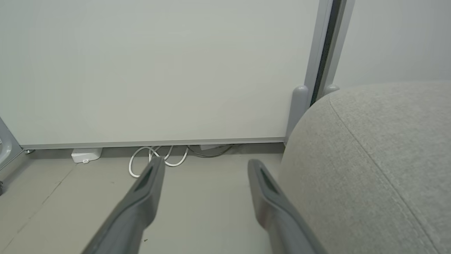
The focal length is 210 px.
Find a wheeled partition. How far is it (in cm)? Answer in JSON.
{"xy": [127, 64], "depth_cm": 54.6}
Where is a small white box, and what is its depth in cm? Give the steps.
Pixel: (86, 154)
Endpoints: (71, 156), (100, 155)
Size in pixels = sqrt((100 - 71)^2 + (156 - 155)^2) = 29 px
Actual size ≈ 9.8 cm
Depth = focal length * actual size / size in pixels = 210 * 9.8 / 29 = 71.0 cm
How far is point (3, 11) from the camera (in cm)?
47.8
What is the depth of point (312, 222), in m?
0.232
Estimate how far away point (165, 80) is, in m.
0.567
